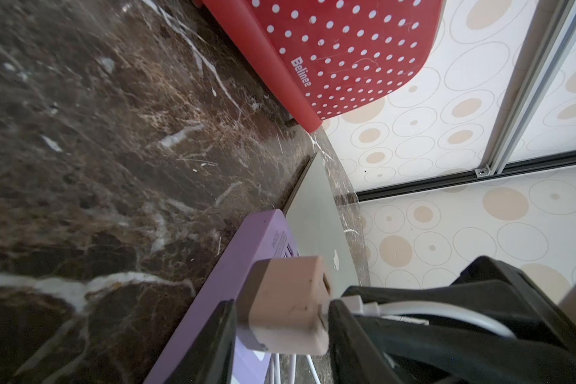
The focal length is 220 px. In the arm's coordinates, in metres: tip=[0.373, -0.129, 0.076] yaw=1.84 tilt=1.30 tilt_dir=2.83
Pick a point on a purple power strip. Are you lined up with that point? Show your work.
Purple power strip: at (264, 239)
Spot straight below the gripper: (173, 310)
Gap right in the image: about 0.040 m
Gap up in the image: about 0.041 m
Image right, in the arm's axes = (cos(yaw), sin(yaw)) = (cos(1.84), sin(1.84)) = (-0.266, 0.964)
Image up, in the arm's axes = (-sin(yaw), cos(yaw)) = (-0.964, -0.266)
Move = gap right * image right + gap up * image up = 0.040 * (-0.266, 0.964) + 0.041 * (-0.964, -0.266) = (-0.050, 0.028) m
Target = tip + move = (0.373, -0.129) + (-0.050, 0.028) = (0.323, -0.101) m
Distance to move = sqrt((-0.050)^2 + 0.028^2) = 0.057 m
Lined up (within 0.02 m)? 0.057 >= 0.02, so no
